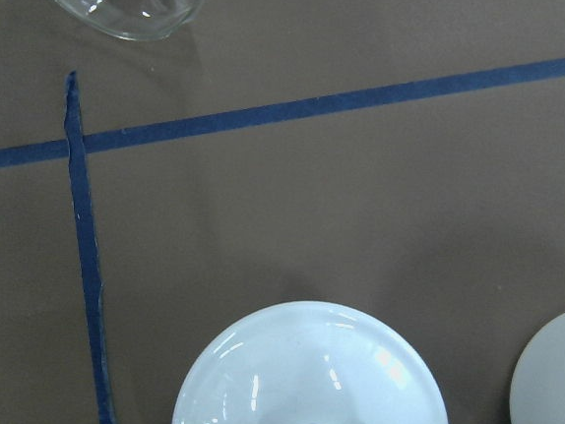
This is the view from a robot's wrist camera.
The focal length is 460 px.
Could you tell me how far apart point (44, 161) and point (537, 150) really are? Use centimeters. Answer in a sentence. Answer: Measured in 3D, the distance from point (44, 161) to point (537, 150) is 25.7 cm.
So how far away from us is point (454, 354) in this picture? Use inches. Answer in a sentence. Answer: From where the picture was taken, point (454, 354) is about 8.9 in away.
